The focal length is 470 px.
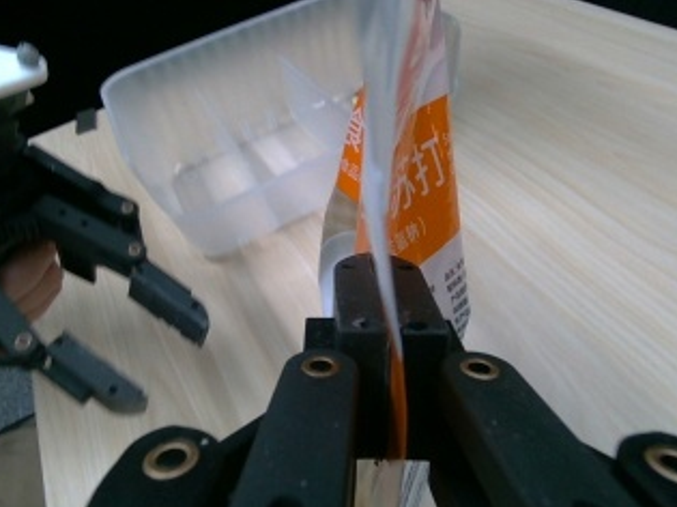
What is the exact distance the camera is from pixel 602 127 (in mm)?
363

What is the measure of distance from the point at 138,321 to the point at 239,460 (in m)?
0.275

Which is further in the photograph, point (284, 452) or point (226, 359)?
point (226, 359)

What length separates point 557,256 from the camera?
0.952 ft

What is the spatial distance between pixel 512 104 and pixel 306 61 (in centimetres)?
18.1

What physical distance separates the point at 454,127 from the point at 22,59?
314 mm

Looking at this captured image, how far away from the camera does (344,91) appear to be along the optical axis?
17.52 inches

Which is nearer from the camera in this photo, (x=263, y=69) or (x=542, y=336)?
(x=542, y=336)

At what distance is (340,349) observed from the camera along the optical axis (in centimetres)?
7.6

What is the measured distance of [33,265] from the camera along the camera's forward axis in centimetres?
21.6

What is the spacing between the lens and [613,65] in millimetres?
418

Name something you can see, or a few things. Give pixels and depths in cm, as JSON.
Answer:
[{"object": "pouch", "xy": [409, 179], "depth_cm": 10.4}, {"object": "tray", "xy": [248, 149], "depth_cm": 41.5}]

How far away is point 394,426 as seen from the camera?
0.075m

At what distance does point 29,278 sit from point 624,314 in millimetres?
306

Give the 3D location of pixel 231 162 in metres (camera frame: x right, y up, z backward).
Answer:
(-0.094, 0.080, -0.407)

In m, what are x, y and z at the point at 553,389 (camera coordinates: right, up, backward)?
(0.108, -0.069, -0.237)

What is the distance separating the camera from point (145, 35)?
2.906 ft

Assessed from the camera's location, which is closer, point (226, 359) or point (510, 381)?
point (510, 381)
